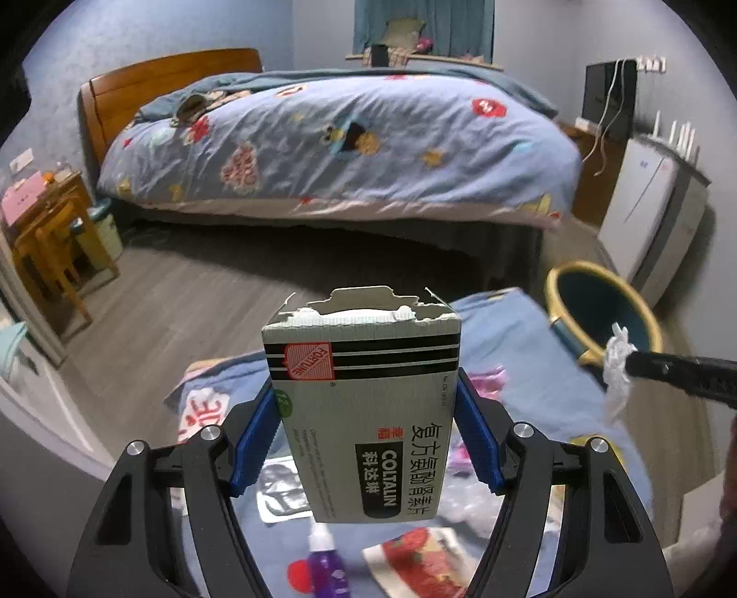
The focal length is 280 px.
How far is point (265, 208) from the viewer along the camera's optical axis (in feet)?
2.338

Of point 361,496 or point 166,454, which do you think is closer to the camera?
point 166,454

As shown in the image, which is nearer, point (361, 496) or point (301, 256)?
point (361, 496)

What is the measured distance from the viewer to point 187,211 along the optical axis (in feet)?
2.733

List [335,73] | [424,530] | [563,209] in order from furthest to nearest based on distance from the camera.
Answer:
[335,73]
[563,209]
[424,530]

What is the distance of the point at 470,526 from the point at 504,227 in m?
0.548

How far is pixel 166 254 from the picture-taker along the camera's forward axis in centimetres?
93.6

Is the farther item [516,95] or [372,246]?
[372,246]

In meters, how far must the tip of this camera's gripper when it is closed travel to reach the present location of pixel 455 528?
0.201

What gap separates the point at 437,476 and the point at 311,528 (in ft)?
0.560

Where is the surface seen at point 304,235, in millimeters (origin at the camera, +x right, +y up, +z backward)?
(-227, 242, -960)

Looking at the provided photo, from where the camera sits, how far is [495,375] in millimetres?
278

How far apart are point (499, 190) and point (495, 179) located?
0.082 feet

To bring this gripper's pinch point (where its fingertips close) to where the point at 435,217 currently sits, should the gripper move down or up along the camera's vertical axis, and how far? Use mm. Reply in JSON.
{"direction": "up", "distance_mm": 206}

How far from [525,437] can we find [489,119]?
1.907 feet

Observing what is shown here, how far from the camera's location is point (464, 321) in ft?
1.204

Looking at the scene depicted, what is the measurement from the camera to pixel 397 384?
10.1cm

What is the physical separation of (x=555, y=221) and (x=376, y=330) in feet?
1.474

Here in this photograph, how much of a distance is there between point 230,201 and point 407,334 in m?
0.835

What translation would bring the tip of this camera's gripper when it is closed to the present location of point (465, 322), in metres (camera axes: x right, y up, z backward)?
(0.130, 0.010, -0.235)

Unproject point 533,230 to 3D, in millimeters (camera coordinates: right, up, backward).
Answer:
(363, 162, -534)

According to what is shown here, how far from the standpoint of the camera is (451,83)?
1.645 feet

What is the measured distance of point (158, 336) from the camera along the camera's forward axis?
64.2 cm

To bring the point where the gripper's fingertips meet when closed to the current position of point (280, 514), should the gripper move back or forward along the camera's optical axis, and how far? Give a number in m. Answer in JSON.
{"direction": "forward", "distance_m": 0.068}

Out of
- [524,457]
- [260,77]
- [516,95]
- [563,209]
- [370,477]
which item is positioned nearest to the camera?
[524,457]

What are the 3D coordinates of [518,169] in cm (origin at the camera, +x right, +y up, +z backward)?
(26.3, 23.7, -40.6)

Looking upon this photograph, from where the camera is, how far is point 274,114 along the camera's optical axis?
0.598 metres
